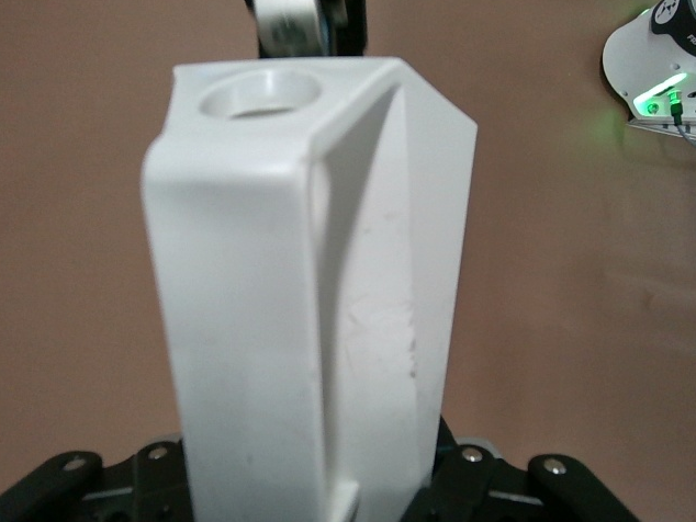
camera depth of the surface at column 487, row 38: 26 in
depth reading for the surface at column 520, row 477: 4 in
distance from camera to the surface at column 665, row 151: 26 in
